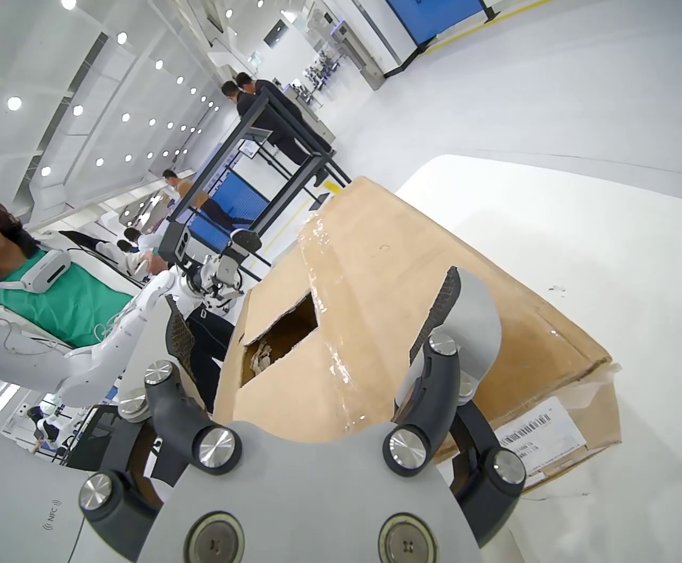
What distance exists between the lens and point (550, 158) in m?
1.039

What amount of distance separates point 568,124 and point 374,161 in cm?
159.7

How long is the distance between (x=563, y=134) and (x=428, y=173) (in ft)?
3.676

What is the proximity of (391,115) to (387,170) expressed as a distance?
1153mm

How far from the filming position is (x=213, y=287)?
1.574ft

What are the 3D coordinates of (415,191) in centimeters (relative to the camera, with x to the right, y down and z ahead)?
(18.3, -16.9, 50.8)

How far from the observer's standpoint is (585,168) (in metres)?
0.894

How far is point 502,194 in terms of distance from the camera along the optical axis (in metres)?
0.342

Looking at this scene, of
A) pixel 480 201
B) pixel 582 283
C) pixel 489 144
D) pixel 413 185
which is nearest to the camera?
pixel 582 283

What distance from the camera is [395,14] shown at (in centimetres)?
313.3

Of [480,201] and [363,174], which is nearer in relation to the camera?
[480,201]

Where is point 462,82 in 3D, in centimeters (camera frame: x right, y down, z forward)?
(118.1, -163.6, 203.0)

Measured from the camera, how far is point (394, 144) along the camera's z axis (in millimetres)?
2340

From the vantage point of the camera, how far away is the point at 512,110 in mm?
1385

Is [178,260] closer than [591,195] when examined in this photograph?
No

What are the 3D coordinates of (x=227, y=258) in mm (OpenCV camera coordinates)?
(-180, -31, 480)

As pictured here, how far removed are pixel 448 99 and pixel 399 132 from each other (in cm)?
49.4

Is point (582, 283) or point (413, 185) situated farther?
point (413, 185)

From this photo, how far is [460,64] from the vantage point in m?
2.247

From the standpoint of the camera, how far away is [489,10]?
88.29 inches

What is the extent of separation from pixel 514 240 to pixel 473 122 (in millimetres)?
1813

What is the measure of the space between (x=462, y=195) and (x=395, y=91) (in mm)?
3653

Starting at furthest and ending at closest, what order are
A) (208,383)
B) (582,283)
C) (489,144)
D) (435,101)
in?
1. (435,101)
2. (489,144)
3. (208,383)
4. (582,283)
